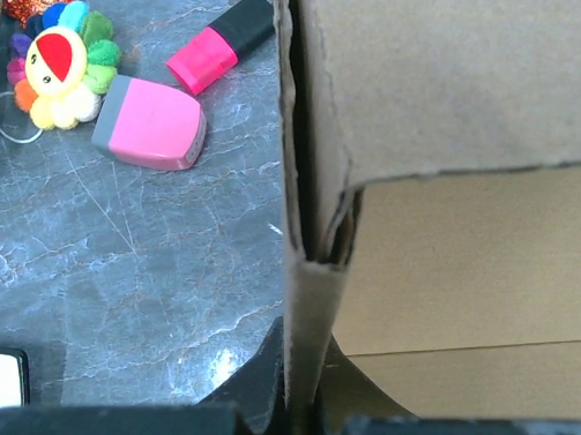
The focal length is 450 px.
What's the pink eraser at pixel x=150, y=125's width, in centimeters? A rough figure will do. 6 centimeters, roughly.
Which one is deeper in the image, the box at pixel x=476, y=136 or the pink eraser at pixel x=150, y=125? The pink eraser is the farther one.
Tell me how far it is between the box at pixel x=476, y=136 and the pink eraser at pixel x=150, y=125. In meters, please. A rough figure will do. 0.22 meters
